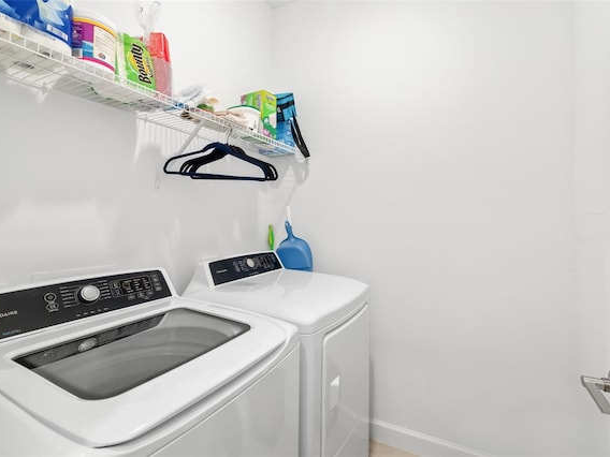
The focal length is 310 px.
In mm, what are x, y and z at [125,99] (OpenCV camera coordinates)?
(-672, -486, 1185)

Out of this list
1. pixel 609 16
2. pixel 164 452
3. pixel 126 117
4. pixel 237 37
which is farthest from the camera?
pixel 237 37

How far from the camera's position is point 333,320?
1.20 metres

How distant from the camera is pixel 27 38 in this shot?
2.59 feet

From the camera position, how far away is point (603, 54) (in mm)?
900

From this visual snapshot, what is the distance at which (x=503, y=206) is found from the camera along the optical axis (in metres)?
1.56

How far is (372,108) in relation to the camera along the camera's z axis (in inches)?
75.1

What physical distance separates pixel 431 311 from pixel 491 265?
1.37ft

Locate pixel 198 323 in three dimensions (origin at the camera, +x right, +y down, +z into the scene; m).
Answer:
(-0.37, 0.33, 1.09)

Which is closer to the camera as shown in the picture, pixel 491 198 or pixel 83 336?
pixel 83 336

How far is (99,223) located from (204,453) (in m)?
0.99

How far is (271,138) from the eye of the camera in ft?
5.80

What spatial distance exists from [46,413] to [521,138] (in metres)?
1.99

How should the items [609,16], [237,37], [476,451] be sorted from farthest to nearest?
[237,37]
[476,451]
[609,16]

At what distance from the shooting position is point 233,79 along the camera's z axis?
193 centimetres

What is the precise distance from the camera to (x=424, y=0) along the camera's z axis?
174 centimetres

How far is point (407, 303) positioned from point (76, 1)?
6.68 ft

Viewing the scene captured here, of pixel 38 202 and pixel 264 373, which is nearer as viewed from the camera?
pixel 264 373

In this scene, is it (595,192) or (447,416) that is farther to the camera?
(447,416)

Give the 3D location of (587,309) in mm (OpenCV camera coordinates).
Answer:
(1151, 329, 1190)

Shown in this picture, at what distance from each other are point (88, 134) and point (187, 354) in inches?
37.2

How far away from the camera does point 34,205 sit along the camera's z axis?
1088 mm

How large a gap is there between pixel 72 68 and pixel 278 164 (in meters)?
1.40
